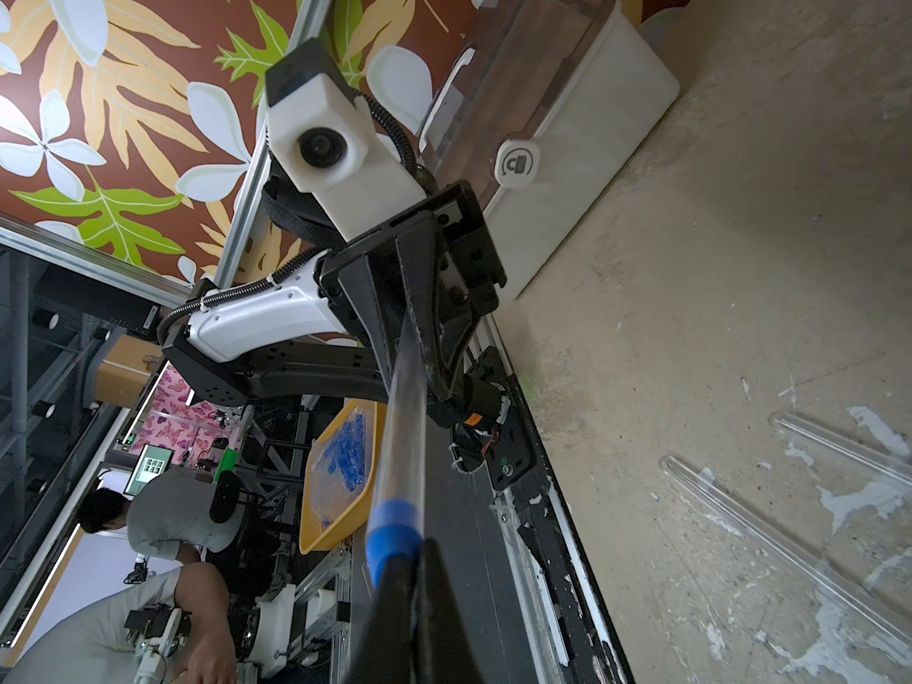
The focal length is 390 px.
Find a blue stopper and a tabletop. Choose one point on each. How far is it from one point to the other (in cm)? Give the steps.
Blue stopper: at (394, 527), depth ≈ 9.5 cm
Tabletop: at (753, 208), depth ≈ 33.4 cm
Difference in the image plane ≈ 33.8 cm
Depth difference = 33.4 − 9.5 = 23.9 cm
Total distance = √(difference in the image plane² + depth difference²) = √(33.8² + 23.9²) = 41.4 cm
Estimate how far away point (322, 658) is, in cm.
76.3
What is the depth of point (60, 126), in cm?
54.2
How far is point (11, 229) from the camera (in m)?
0.598
